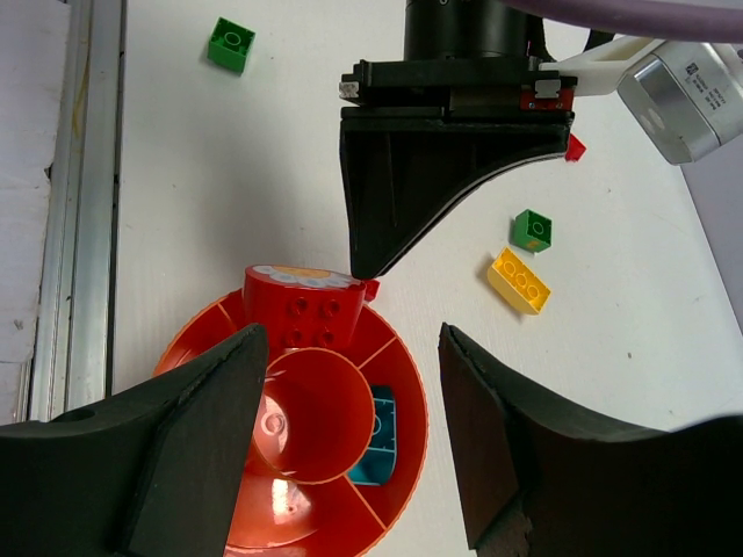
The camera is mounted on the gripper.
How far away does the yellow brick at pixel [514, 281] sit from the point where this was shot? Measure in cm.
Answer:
42 cm
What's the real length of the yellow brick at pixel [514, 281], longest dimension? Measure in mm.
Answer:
63 mm
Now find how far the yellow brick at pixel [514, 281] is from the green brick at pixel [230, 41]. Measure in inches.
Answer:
13 in
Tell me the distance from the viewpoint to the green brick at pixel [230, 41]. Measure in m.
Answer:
0.39 m
